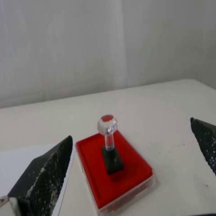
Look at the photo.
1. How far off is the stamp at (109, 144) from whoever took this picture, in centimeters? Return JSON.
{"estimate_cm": 21.0}
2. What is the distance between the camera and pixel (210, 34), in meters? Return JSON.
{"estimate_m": 0.510}
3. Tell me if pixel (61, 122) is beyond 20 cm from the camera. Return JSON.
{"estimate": true}
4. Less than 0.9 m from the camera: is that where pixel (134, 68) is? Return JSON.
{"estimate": true}
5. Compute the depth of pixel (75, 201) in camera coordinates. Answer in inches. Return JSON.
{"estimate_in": 8.2}
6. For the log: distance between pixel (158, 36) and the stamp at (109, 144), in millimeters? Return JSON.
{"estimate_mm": 423}
